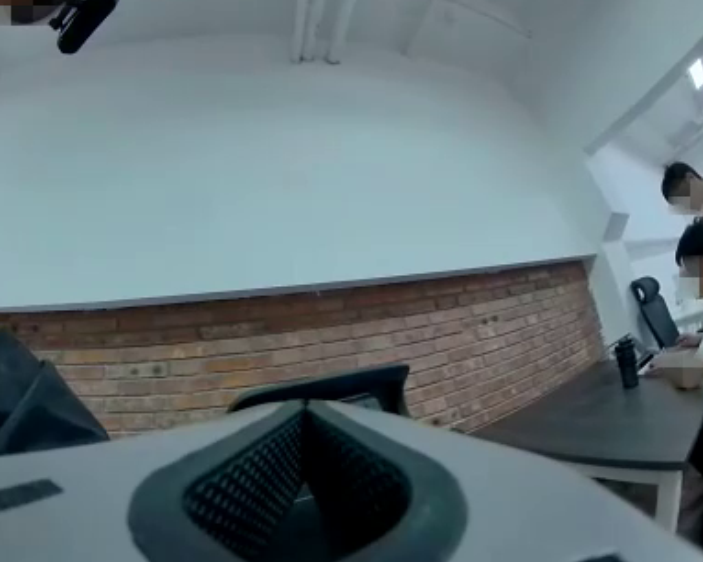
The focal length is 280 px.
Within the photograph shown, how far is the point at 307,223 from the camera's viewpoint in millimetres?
988

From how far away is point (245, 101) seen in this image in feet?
3.52

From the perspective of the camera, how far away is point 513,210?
4.531ft

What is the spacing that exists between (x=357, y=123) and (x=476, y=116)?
93.1cm

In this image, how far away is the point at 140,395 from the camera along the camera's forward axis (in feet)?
2.43

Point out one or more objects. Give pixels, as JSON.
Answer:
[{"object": "garment", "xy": [10, 401]}]

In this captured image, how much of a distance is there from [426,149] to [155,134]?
4.221 ft

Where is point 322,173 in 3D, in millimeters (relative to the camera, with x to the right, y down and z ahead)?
(-115, -440, 1075)

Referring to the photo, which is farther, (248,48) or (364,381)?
(248,48)

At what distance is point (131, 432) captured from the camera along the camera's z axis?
69.5 cm

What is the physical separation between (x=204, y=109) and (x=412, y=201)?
3.378ft

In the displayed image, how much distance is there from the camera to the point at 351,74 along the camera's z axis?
1353 mm

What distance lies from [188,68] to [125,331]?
1.32 m

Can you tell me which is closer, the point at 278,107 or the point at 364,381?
the point at 364,381

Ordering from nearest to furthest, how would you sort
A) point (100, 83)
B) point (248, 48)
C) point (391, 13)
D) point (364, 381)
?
point (364, 381) → point (100, 83) → point (248, 48) → point (391, 13)

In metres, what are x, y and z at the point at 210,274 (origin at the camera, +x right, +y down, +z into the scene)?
(-0.458, -0.016, 0.826)

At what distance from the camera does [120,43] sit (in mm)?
955

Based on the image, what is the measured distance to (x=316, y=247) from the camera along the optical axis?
97.0 centimetres
